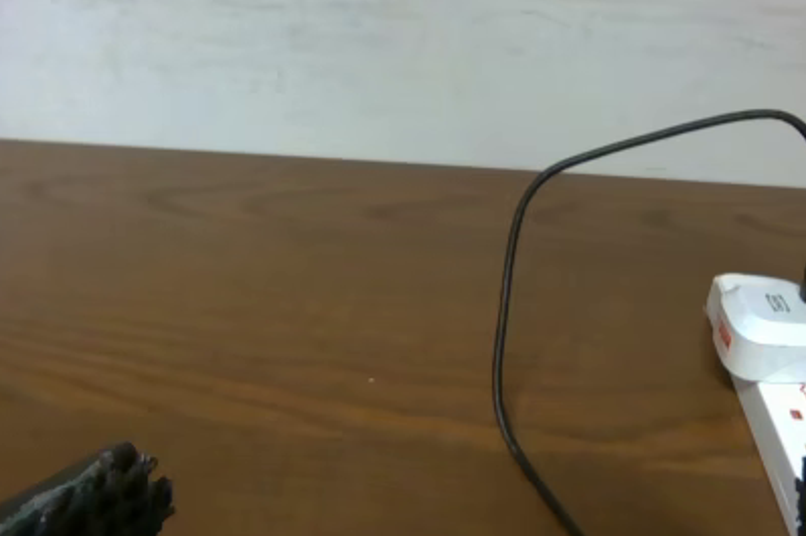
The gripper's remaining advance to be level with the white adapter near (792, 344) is 21.0 cm.
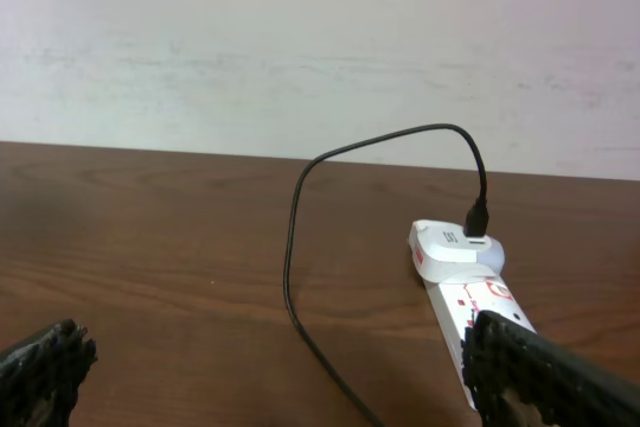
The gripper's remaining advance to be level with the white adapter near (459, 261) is 21.0 cm.
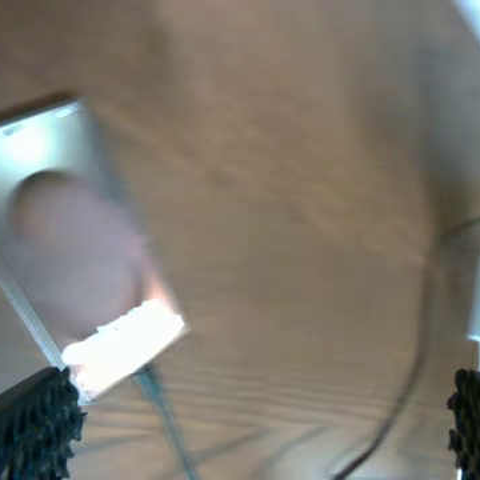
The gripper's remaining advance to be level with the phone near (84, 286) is 14.2 cm.
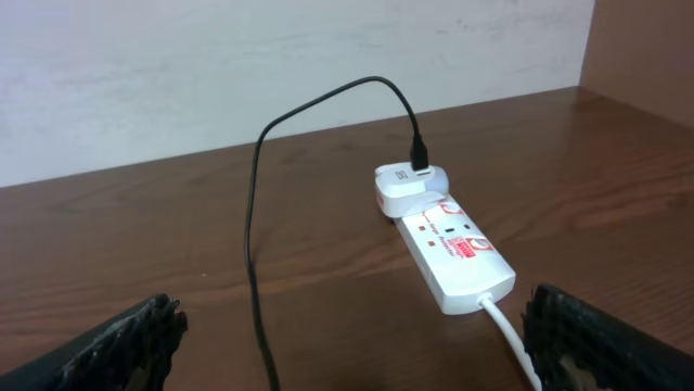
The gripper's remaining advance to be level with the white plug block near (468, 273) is 15.3 cm.
